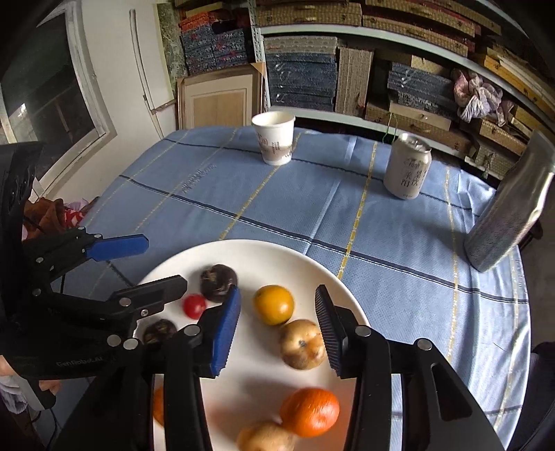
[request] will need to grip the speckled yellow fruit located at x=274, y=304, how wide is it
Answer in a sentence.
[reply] The breadth of the speckled yellow fruit located at x=274, y=304 is about 3 cm.
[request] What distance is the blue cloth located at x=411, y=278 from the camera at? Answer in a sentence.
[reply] The blue cloth located at x=411, y=278 has a depth from the camera of 22 cm.
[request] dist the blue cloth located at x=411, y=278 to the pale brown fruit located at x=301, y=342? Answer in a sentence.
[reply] Measured in 3D, the distance from the blue cloth located at x=411, y=278 to the pale brown fruit located at x=301, y=342 is 16 cm.
